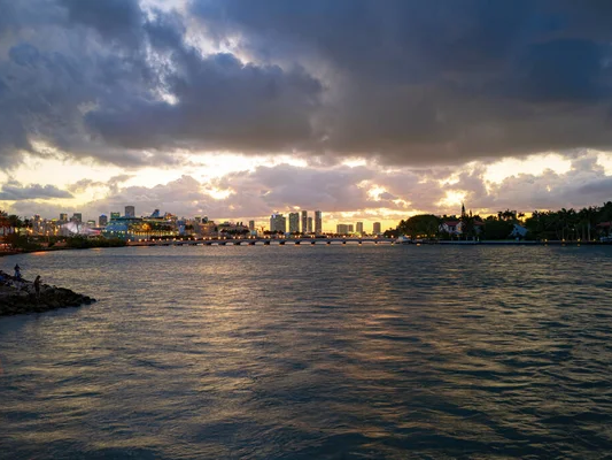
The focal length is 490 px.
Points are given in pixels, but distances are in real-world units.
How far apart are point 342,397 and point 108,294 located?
4549cm

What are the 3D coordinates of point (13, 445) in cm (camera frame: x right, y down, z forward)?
(-824, 607, 1392)

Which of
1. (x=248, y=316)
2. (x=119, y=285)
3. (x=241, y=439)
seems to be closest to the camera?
(x=241, y=439)

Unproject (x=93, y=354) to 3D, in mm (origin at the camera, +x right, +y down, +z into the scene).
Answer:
(-10916, 6420, 25347)

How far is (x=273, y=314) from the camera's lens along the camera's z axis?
38806 millimetres

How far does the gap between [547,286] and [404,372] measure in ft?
150

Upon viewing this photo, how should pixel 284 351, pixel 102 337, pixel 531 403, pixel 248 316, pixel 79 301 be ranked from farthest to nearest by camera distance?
pixel 79 301 → pixel 248 316 → pixel 102 337 → pixel 284 351 → pixel 531 403

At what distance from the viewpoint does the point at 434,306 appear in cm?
4259

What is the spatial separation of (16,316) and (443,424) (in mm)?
36078

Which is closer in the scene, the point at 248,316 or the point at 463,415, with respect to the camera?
the point at 463,415

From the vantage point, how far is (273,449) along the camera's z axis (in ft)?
44.2

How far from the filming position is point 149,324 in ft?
114

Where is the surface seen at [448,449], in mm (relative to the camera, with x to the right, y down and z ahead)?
(3883, 5970, 13241)

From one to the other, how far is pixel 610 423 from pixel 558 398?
2.35m

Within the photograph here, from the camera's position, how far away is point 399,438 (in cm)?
1402

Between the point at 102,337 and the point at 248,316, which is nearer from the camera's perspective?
the point at 102,337

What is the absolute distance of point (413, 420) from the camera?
1537cm

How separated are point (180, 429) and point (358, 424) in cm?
541

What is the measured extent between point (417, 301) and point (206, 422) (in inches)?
1321

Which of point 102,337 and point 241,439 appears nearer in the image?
point 241,439

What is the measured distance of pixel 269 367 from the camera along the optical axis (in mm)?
21987

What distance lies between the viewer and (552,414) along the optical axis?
15.4 metres

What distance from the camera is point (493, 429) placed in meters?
14.4
